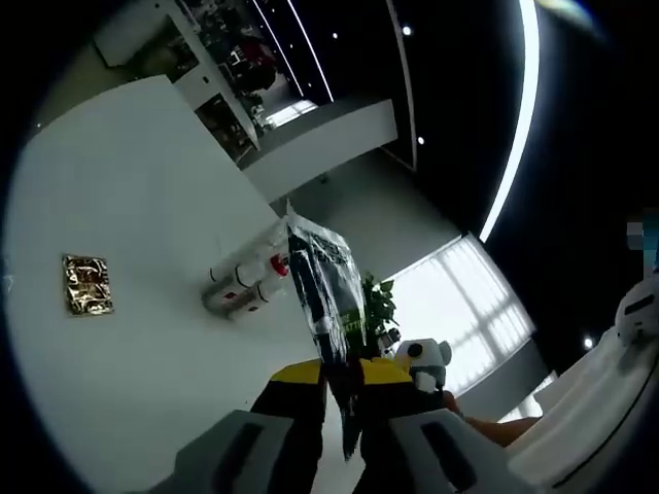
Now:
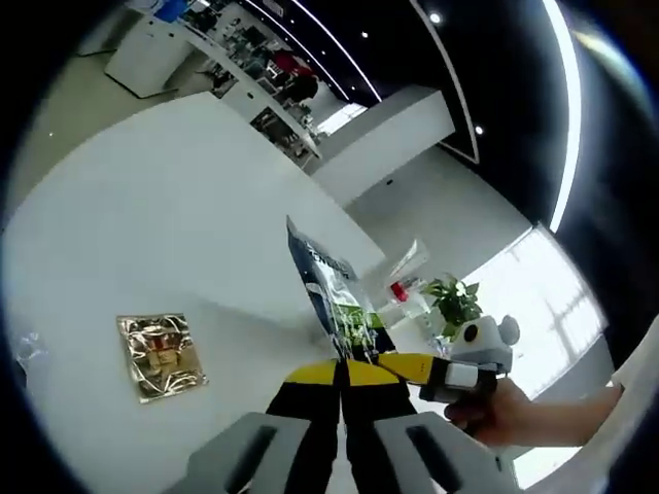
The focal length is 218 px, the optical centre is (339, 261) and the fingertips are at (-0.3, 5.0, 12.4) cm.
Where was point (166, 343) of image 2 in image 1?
[91, 278]
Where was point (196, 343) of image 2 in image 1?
[110, 282]
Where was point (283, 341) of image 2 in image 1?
[183, 299]
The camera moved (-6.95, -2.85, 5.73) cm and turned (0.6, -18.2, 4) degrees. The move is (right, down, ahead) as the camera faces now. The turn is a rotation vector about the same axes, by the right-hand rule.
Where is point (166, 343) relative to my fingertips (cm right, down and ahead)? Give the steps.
Same point in image 1: (91, 278)
Lens distortion: too large to triangulate
Estimated depth ~ 11.8 cm
Right of the camera ~ -13.1 cm
Down from the camera ~ 6.3 cm
From the fingertips = (right, down, depth) - fingertips = (-13.1, 6.3, 11.8) - (-0.3, 5.0, 12.4) = (-12.8, 1.3, -0.6) cm
Would closing now pinch that exact spot? no
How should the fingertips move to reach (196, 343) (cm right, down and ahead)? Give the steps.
Same point in image 1: (110, 282)
Lens distortion: significant, but it mostly cancels in the depth
Corrected for the turn = (110, 282) rotated by (-0.6, 18.2, -4) degrees = (223, 290)
Parallax in y = 290 - 343 = -53 px
Pixels from centre = 290 - 261 = 29 px
Depth = (focal length * move down - pixels from centre * move ahead) / parallax = (218 * (-2.85) - 29 * 5.73) / (-53) = (-621.3 - 166.17) / (-53) = -787.47 / (-53) = 14.9 cm
Right of the camera ~ -12.4 cm
Down from the camera ~ 7.1 cm
From the fingertips = (right, down, depth) - fingertips = (-12.4, 7.1, 14.9) - (-0.3, 5.0, 12.4) = (-12.1, 2.1, 2.5) cm
Would closing now pinch that exact spot? no
